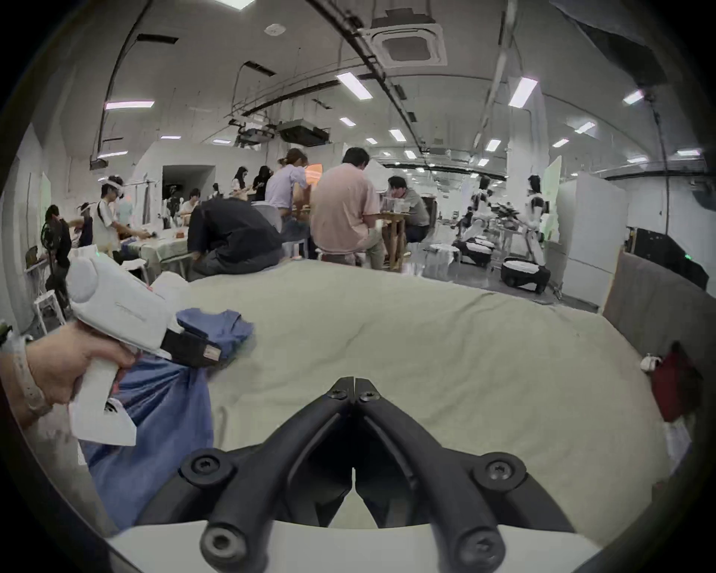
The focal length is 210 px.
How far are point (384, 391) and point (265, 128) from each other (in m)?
8.024

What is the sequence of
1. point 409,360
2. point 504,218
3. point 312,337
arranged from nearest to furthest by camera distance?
point 409,360 < point 312,337 < point 504,218

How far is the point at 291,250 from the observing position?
1.783 m

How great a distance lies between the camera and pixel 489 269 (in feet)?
10.194

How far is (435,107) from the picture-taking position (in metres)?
4.887

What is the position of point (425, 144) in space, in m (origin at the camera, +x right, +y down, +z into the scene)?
(2.536, -5.323, 6.571)

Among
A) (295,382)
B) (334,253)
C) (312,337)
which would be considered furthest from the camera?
(334,253)

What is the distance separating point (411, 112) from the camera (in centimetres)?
532.5

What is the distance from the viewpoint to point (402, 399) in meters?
0.321

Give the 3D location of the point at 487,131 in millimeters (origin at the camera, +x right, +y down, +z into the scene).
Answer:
(4098, -4901, 4681)

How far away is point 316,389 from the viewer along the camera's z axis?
1.091 feet

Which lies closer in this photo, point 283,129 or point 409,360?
point 409,360

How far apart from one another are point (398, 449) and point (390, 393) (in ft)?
1.020

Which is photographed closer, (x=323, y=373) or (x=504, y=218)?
(x=323, y=373)

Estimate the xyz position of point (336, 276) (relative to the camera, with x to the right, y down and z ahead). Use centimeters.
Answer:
(-9.4, -4.6, 91.1)

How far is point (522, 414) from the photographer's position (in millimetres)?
259

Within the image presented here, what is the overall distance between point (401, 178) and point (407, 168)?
5932 mm

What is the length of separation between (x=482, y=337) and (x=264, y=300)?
66.2 centimetres

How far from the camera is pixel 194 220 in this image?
2.922ft

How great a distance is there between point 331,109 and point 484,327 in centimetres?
773.3

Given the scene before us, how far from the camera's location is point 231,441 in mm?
210

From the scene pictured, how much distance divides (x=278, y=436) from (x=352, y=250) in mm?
1477
